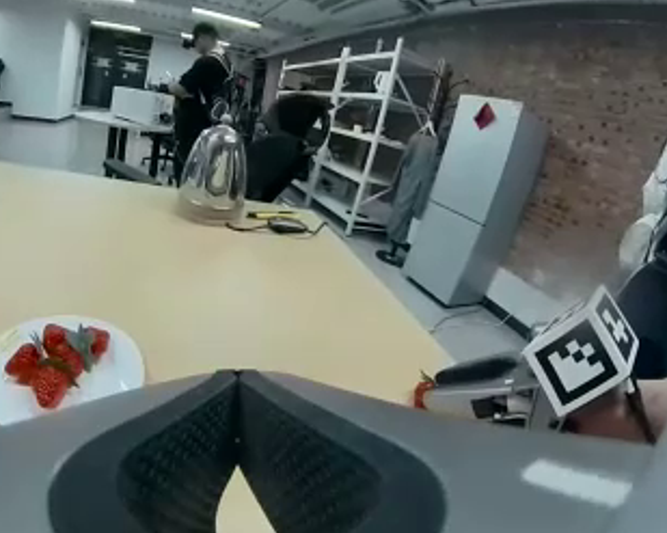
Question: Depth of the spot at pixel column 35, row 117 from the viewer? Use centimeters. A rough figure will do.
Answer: 343

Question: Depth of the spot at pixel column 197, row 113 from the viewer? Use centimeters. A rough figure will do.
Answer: 184

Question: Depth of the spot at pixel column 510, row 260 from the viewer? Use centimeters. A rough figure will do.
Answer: 264

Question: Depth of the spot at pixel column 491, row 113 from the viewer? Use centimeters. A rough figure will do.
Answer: 211

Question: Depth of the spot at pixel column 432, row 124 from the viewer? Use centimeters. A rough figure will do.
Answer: 279

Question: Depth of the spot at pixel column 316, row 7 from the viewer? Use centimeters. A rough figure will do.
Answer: 353

